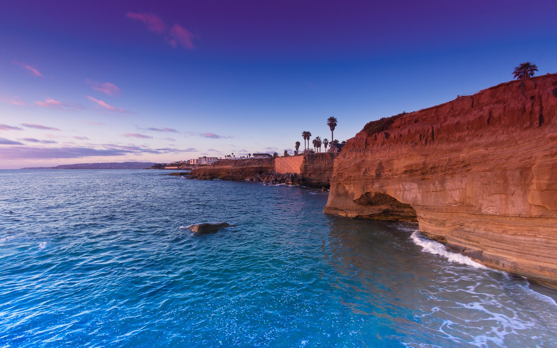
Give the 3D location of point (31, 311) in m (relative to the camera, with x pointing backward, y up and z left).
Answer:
(-8.48, -5.14, 9.25)

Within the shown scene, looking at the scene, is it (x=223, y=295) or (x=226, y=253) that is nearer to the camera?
(x=223, y=295)

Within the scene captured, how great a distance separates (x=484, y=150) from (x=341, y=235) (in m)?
9.80

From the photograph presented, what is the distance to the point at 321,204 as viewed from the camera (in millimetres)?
30766

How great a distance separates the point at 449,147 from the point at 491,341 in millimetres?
10673

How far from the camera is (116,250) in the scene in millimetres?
14672

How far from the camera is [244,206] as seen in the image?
30.8 meters

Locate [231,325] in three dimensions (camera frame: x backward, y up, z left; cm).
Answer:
(-752, -505, 157)

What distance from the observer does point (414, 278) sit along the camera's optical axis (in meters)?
10.3

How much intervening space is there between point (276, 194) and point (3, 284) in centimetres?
3529

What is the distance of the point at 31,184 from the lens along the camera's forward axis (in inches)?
2830

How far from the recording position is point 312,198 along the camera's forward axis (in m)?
36.9

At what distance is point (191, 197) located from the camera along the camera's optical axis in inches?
1588

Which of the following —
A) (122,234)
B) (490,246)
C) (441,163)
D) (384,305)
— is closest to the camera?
(384,305)

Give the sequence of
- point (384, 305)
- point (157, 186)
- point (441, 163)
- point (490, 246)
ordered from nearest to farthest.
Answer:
point (384, 305)
point (490, 246)
point (441, 163)
point (157, 186)

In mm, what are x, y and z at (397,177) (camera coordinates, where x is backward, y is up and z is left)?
(-16938, -293, -8915)

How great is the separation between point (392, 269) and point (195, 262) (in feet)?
34.1

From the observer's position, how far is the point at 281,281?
10.5 m

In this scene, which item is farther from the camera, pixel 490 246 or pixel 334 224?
pixel 334 224

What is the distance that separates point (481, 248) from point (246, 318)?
11888 mm

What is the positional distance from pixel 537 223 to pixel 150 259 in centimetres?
1865

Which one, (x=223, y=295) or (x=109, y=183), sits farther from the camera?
(x=109, y=183)

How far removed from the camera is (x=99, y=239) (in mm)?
16891
